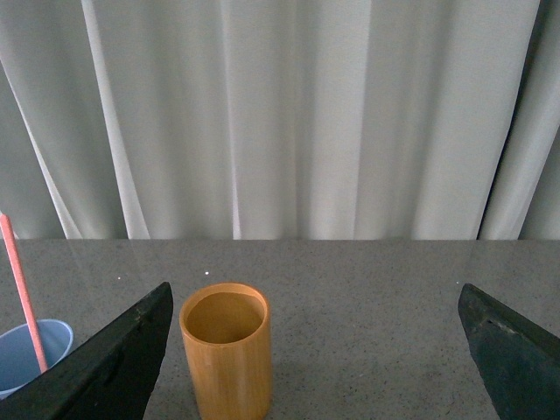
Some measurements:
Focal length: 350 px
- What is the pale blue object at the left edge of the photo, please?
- A pale blue cup or small bucket
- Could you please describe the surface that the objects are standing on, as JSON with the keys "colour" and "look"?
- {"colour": "dark grey", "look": "flat and finely speckled"}
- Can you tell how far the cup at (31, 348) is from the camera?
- 0.340 metres
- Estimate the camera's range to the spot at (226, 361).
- 0.290 metres
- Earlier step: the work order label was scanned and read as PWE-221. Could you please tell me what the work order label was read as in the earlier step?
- The work order label was read as PWE-221.
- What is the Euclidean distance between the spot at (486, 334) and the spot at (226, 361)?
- 0.244 metres
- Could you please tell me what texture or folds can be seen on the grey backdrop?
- The backdrop hangs like a curtain, with soft vertical folds running down it.
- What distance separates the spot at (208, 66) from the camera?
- 0.527 metres
